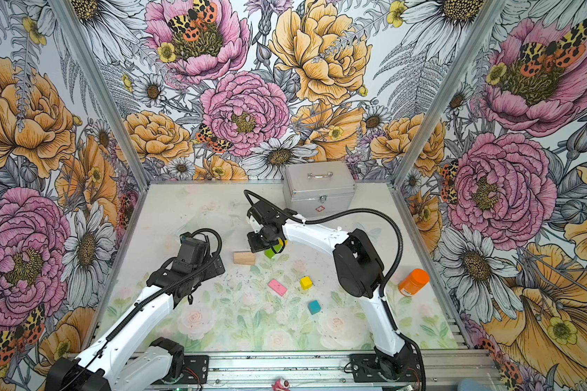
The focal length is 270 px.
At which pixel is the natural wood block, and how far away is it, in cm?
(238, 257), 94.9 cm
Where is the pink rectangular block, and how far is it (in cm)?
(280, 289), 90.6 cm
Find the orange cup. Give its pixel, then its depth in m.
(413, 282), 0.831 m
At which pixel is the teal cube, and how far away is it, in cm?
(314, 306), 86.8 cm
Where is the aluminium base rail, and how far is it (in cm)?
(486, 364), 77.9 cm
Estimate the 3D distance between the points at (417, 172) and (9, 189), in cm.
134.6
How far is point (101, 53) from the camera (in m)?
0.85
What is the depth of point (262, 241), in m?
0.86
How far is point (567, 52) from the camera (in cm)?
58.2
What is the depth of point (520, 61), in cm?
68.4
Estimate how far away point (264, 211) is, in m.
0.80
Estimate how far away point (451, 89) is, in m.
0.91
